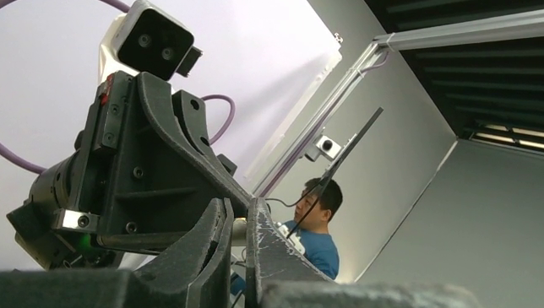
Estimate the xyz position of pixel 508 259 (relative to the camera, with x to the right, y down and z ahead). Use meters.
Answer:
(1.691, 0.756, 2.652)

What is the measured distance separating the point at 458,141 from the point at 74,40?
12.027ft

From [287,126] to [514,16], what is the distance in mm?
539

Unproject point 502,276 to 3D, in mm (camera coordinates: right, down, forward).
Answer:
(1622, 863, 2610)

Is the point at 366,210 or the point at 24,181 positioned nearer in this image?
the point at 24,181

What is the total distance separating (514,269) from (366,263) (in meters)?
1.150

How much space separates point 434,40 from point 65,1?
0.766m

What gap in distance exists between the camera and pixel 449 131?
3522 mm

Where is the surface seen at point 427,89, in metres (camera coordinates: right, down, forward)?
(1.372, -0.574, 3.222)

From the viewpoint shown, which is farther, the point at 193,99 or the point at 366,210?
the point at 366,210

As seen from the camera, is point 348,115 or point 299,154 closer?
point 299,154

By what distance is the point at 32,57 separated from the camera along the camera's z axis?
0.636 m

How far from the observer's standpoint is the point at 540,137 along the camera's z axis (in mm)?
2905

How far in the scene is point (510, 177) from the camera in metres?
3.039

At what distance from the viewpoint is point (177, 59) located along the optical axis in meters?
0.254

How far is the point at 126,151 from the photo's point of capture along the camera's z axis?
7.77 inches

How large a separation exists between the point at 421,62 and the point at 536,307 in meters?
1.914

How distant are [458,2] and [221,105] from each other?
6.814 feet

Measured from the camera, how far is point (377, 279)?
3.216 meters

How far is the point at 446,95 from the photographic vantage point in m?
3.236

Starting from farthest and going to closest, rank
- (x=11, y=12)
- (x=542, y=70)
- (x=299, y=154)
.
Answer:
(x=542, y=70)
(x=299, y=154)
(x=11, y=12)

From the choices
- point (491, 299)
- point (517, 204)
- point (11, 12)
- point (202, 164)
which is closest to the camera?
point (202, 164)

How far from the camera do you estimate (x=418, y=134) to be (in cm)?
333.2
